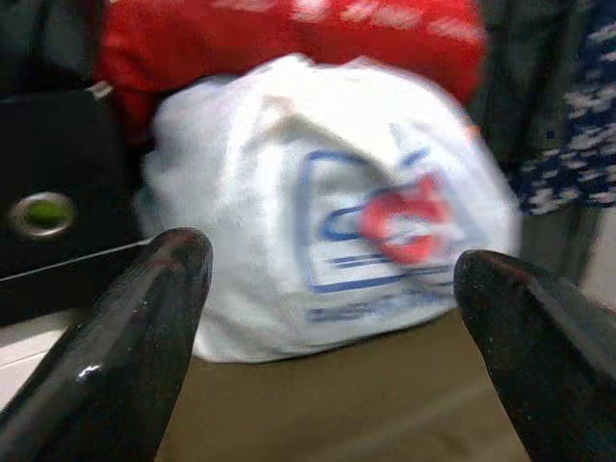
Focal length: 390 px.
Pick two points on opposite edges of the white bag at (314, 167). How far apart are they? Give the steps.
Physical size ≈ 23.5 cm
Edge pixels: (283, 58), (364, 336)
Size in the image = sqrt((364 - 283)^2 + (336 - 58)^2) = 290 px
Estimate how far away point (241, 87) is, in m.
0.290
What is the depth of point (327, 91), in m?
0.292
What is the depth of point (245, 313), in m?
0.263
